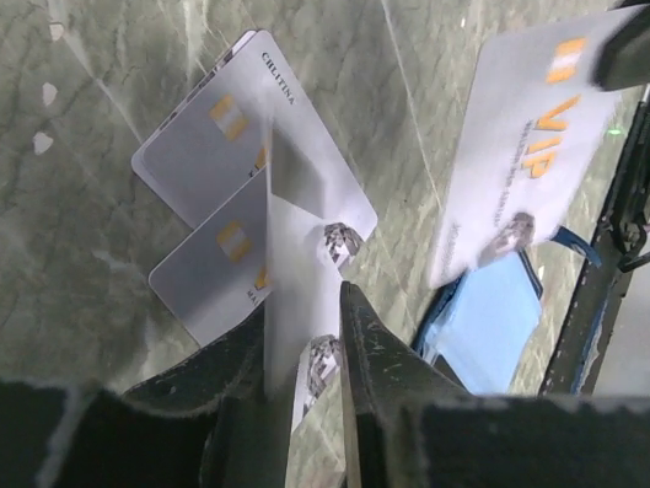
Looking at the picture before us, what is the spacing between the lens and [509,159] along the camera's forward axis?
0.465 ft

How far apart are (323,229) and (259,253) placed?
28 millimetres

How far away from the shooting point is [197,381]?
7.9cm

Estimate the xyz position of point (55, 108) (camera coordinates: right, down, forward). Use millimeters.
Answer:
(-59, -30, 118)

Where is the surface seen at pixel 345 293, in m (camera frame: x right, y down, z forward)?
(0.005, 0.012, 0.132)

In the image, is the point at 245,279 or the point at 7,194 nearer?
the point at 7,194

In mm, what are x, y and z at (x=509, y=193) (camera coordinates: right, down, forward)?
(54, -15, 153)

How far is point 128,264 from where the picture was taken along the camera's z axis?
0.14 metres

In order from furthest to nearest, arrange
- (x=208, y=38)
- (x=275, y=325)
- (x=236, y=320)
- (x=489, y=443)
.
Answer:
(x=236, y=320) > (x=208, y=38) > (x=275, y=325) > (x=489, y=443)

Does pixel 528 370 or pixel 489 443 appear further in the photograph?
pixel 528 370

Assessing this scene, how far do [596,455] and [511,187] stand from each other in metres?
0.13

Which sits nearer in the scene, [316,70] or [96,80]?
[96,80]

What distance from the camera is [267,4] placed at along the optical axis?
0.499ft

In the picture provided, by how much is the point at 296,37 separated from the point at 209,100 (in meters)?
0.04

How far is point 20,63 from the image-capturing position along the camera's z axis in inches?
4.37

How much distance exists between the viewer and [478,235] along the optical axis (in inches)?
6.41

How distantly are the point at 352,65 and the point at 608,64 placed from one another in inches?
3.31

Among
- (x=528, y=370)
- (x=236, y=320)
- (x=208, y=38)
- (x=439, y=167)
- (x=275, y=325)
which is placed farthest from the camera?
(x=528, y=370)

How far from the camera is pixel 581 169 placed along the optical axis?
16.0 centimetres

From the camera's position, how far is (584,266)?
1.352 feet

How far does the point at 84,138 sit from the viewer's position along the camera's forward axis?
12.3 cm

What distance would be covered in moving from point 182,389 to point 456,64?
0.650 ft

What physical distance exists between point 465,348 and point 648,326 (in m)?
0.47
